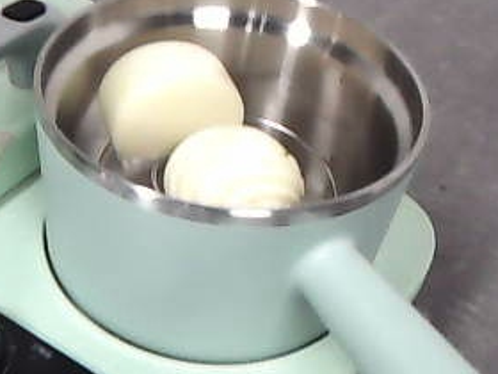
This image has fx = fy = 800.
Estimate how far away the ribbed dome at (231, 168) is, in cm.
32.5
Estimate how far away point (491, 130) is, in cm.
54.4
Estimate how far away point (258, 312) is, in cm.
30.6
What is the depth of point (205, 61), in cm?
35.5
